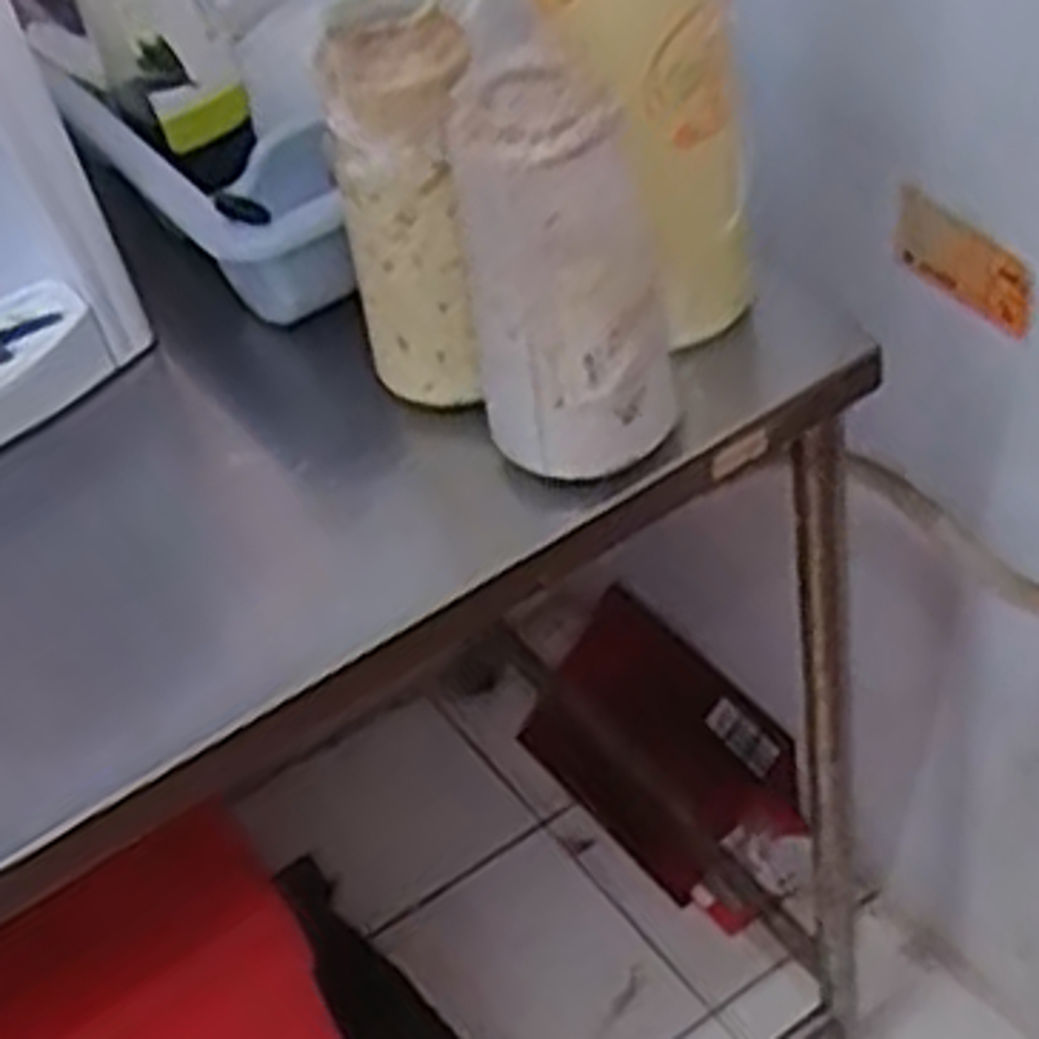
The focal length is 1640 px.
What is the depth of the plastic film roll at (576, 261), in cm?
79.4
